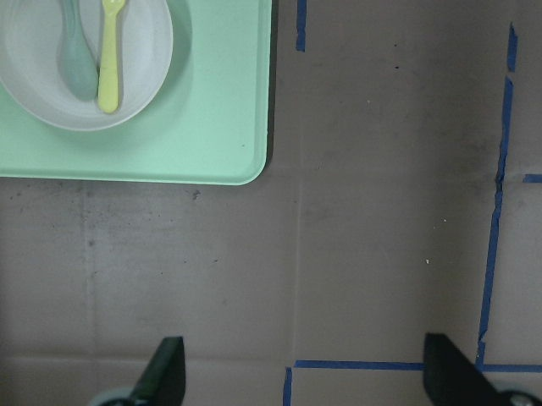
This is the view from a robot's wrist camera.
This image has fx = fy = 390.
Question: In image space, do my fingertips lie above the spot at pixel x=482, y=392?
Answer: Yes.

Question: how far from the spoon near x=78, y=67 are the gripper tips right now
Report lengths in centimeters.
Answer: Approximately 40.5 centimetres.

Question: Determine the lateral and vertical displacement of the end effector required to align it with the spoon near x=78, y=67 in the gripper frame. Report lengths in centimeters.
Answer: 22.6 centimetres left; 17.9 centimetres up.

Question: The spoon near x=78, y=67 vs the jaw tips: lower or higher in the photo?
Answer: Higher.

